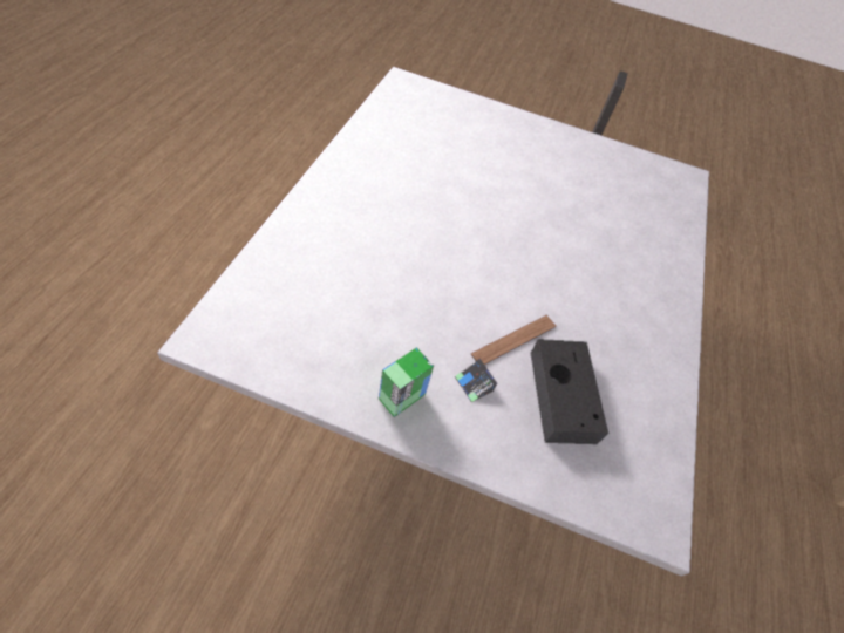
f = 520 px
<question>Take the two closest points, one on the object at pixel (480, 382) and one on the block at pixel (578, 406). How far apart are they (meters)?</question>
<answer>~0.088 m</answer>
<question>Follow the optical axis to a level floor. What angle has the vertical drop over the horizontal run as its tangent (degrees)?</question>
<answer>~54 deg</answer>
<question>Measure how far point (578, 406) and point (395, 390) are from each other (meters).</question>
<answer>~0.347 m</answer>
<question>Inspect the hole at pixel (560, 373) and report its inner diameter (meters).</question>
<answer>~0.044 m</answer>
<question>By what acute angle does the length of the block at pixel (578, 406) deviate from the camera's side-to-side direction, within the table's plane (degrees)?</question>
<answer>~89 deg</answer>
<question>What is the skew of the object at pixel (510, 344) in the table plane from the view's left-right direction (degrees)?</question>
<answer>~33 deg</answer>
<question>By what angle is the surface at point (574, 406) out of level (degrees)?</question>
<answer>~0 deg</answer>
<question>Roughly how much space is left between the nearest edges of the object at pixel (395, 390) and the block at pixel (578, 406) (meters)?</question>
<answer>~0.223 m</answer>
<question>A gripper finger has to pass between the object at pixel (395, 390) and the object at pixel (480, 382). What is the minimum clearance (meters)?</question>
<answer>~0.072 m</answer>
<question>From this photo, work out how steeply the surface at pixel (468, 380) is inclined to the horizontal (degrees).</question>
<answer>~33 deg</answer>
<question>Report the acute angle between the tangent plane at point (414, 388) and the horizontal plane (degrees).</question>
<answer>~90 deg</answer>
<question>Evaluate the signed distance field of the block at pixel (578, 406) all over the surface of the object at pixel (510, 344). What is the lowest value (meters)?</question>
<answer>~0.023 m</answer>
